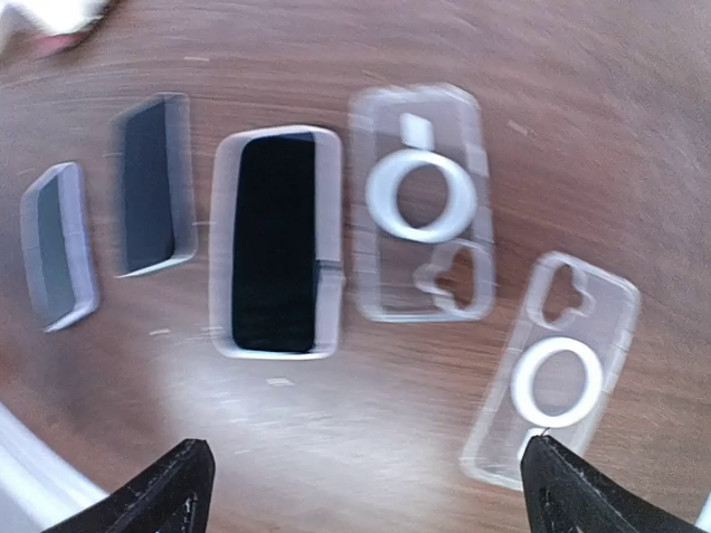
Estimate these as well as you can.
Distance of pixel 269,519 from camera < 60 cm? Return JSON.
Answer:
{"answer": true}
distance camera pixel 664,253
I need it in cm. Return JSON.
Answer:
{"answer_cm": 20.2}
Compute the depth of pixel 319,182 in camera coordinates. I need it in cm. Return JSON.
Answer:
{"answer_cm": 23.8}
Work out how far pixel 603,100 is from the camera's viewpoint. I need it in cm. Return JSON.
Answer:
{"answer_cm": 21.7}
